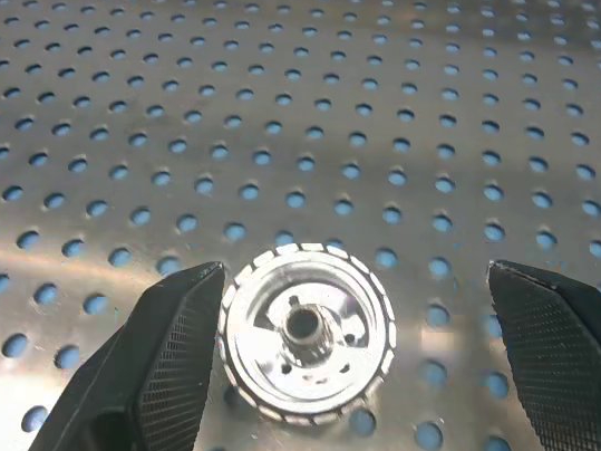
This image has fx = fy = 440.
[INFO] distance from camera to the point at (509, 64): 18.2 centimeters
[INFO] the point at (348, 37) distance from lens: 19.6 centimeters
[INFO] measured depth of the point at (543, 259): 13.0 centimeters
[INFO] depth of the point at (210, 246): 13.5 centimeters
[INFO] depth of the point at (170, 303): 7.7 centimeters
[INFO] the point at (346, 80) depth from viewpoint: 17.7 centimeters
[INFO] dist the point at (170, 303) to the point at (389, 98): 12.7 centimeters
